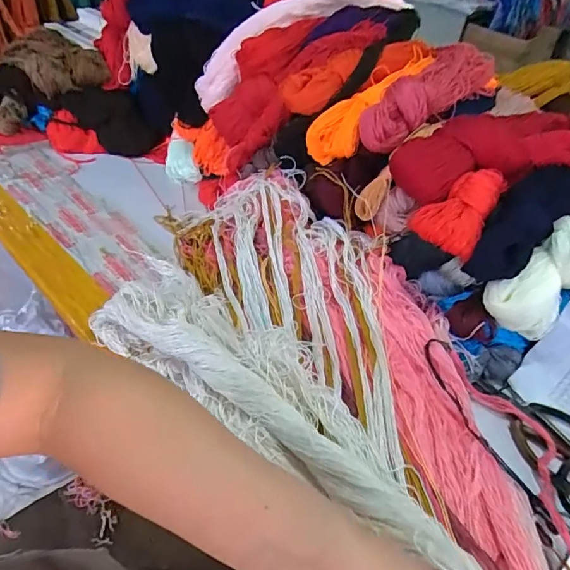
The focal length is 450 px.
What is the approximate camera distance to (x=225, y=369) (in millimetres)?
460

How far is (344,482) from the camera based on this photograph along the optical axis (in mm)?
366

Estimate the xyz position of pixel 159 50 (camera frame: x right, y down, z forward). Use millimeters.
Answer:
(-247, -462, 872)

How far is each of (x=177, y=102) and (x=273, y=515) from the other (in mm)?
931

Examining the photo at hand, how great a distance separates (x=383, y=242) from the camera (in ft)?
2.02

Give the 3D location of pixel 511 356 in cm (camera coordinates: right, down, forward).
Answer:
(28.6, 9.0, 57.9)

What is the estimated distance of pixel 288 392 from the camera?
17.87 inches

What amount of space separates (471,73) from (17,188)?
2.494 ft

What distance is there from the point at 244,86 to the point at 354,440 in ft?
2.00

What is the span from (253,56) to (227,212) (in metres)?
0.26

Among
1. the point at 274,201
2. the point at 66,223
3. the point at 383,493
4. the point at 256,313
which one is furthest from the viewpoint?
the point at 66,223

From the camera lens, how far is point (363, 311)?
57.6 centimetres

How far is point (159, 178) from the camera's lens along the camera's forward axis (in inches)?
35.22

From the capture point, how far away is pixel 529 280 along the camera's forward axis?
20.69 inches

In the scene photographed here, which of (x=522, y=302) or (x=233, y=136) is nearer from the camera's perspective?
(x=522, y=302)

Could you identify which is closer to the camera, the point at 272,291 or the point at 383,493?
the point at 383,493

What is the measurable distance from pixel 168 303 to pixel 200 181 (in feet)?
1.22

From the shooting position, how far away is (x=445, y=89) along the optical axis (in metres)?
0.61

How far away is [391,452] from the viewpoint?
0.42 m

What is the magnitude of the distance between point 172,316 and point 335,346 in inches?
7.92

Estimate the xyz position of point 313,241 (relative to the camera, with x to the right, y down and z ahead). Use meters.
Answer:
(0.040, -0.061, 0.629)

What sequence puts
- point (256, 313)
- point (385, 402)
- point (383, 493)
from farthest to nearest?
point (256, 313) > point (385, 402) > point (383, 493)

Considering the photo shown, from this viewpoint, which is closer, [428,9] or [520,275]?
[520,275]
